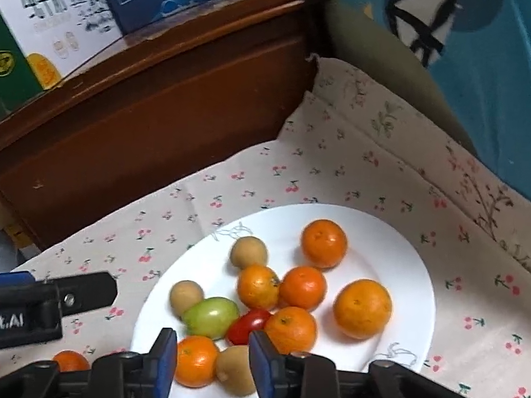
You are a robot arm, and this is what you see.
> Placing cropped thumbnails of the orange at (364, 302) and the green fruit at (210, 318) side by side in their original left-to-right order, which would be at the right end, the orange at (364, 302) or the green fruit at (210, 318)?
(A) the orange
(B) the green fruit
(A) the orange
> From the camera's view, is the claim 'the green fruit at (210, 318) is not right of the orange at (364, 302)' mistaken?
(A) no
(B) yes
(A) no
